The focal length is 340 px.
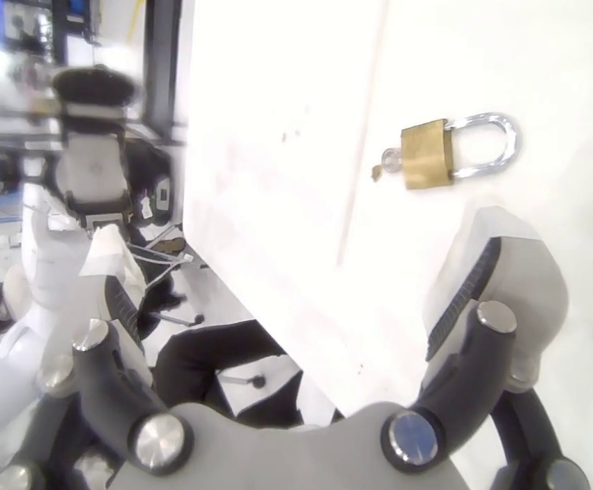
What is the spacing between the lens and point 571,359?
0.19 m

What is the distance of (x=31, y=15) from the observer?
9.260ft

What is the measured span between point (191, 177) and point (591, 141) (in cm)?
54.4

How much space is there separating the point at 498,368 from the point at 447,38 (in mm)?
226

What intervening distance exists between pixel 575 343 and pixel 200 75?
0.55 meters

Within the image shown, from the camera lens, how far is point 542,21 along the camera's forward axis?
169mm

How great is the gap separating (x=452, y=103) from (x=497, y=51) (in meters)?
0.04

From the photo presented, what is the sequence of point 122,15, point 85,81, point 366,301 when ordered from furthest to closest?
point 122,15 → point 366,301 → point 85,81

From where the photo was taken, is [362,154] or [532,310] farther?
[362,154]

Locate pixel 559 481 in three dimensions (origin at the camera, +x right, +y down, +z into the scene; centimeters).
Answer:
(5.4, 4.9, 6.9)

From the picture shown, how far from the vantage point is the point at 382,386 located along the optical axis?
0.31 meters

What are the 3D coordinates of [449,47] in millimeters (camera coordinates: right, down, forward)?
(103, -134, 212)

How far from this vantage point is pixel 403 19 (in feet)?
0.77

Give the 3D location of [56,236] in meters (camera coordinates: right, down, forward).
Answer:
(-0.284, -0.009, 0.390)

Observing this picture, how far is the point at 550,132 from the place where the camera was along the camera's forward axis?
0.586 ft

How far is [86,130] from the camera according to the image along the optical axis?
10.44 inches

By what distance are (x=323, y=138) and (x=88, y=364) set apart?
28.2cm

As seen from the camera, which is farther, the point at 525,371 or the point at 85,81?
the point at 85,81

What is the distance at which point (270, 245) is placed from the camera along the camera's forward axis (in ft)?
1.36

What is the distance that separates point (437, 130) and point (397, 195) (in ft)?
0.20

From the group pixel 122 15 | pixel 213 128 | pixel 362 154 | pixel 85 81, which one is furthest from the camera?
pixel 122 15

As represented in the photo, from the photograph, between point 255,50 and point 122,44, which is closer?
point 255,50

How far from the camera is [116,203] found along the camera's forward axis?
283 millimetres
